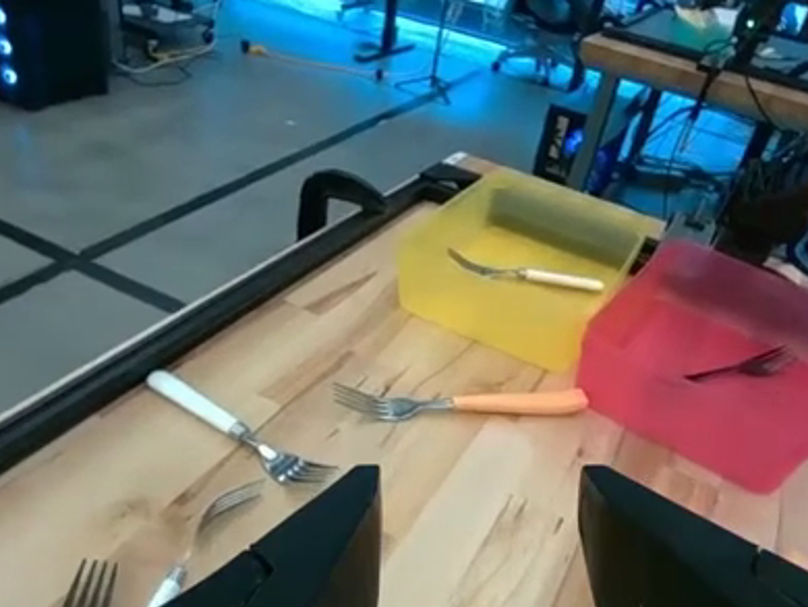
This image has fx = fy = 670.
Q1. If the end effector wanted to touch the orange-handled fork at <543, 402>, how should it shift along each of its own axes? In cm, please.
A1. right by 8.5, down by 14.0 and forward by 38.8

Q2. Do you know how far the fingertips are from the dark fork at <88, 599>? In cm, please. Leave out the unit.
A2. 31.7

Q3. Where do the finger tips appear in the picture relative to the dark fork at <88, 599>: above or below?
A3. above

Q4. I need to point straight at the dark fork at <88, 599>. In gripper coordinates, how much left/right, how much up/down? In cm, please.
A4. left by 18.5 and down by 17.3

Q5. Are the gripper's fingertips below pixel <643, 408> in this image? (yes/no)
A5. yes

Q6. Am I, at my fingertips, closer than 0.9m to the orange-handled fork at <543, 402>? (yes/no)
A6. yes

